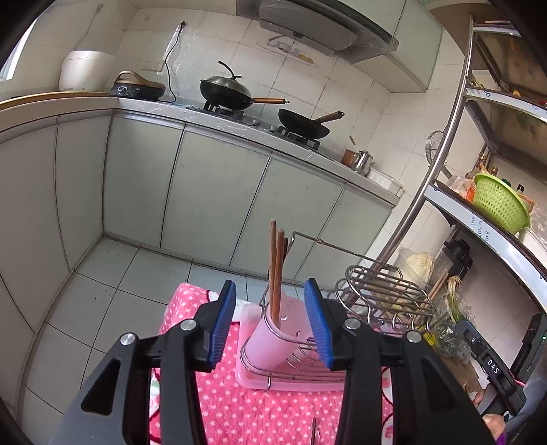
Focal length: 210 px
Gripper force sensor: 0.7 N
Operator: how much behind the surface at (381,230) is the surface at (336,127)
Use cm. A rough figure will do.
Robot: Just about 18 centimetres.
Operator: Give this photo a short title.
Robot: Robot gripper in a kitchen
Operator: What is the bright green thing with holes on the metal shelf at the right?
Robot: It is a plastic basket or colander.
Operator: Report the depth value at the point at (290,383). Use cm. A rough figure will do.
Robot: It's 27 centimetres away.
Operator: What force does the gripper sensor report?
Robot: 0.7 N
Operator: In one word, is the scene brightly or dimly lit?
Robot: Brightly
